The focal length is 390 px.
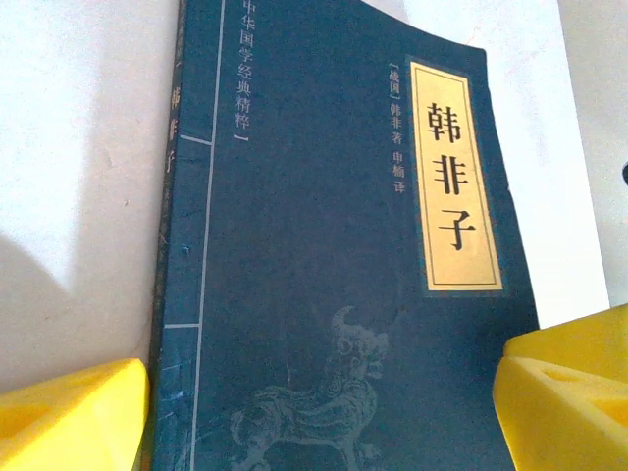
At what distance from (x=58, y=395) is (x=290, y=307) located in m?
0.056

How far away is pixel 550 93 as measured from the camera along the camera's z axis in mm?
299

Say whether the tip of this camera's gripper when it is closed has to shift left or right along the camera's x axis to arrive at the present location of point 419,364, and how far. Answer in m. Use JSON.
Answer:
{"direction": "right", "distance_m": 0.034}

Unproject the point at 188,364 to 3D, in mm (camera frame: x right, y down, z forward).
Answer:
(-29, 30, 89)

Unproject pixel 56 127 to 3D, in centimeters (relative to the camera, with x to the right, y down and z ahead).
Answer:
(-6.0, -2.5, 8.8)

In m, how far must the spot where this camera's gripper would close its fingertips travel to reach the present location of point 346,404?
0.024

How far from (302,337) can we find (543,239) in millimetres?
229

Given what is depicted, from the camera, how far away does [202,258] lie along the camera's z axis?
0.097m

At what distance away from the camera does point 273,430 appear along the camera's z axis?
98 mm

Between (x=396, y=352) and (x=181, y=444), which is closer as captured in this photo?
(x=181, y=444)

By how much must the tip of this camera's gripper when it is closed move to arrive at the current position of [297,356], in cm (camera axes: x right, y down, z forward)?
(-0.6, -0.2, 1.2)

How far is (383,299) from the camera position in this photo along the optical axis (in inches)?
5.04

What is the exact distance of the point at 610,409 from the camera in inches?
2.77

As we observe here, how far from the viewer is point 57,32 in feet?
0.295

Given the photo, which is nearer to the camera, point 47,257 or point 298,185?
point 47,257

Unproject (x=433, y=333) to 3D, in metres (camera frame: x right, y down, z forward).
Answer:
(0.043, 0.035, 0.138)

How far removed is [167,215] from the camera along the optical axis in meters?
0.097

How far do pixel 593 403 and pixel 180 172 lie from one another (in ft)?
0.329

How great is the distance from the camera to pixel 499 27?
0.245 meters

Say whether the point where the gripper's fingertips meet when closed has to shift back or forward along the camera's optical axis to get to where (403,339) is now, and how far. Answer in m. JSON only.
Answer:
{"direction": "forward", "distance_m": 0.035}

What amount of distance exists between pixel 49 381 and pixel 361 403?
0.080 meters

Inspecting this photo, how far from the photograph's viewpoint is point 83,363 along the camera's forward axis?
0.088 m

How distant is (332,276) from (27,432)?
7.9 centimetres

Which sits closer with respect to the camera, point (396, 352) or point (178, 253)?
point (178, 253)
